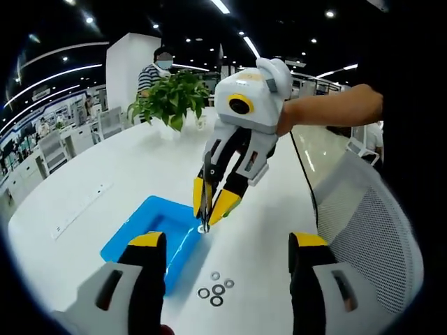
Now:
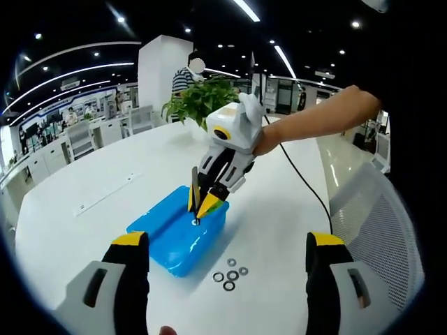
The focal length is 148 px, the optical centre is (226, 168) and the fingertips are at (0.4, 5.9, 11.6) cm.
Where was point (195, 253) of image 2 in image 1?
[175, 269]
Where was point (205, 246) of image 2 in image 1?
[185, 260]
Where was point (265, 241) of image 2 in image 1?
[249, 247]
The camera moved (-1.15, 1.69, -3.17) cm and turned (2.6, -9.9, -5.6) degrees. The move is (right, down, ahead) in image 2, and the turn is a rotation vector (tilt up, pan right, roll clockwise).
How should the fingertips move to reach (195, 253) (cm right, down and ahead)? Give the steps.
Same point in image 1: (175, 269)
Lens distortion: too large to triangulate
Depth by eye ≈ 19.9 cm
Right of the camera ≈ -4.9 cm
Down from the camera ≈ 13.3 cm
From the fingertips = (right, down, depth) - fingertips = (-4.9, 13.3, 19.9) - (0.4, 5.9, 11.6) = (-5.3, 7.4, 8.3) cm
Would closing now pinch that exact spot? no
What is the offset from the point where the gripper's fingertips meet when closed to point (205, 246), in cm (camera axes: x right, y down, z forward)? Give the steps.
Same point in image 1: (185, 260)
Lens distortion: too large to triangulate
Depth by eye ≈ 23.0 cm
Right of the camera ≈ -3.6 cm
Down from the camera ≈ 13.7 cm
From the fingertips = (right, down, depth) - fingertips = (-3.6, 13.7, 23.0) - (0.4, 5.9, 11.6) = (-4.0, 7.8, 11.4) cm
Would closing now pinch that exact spot? no
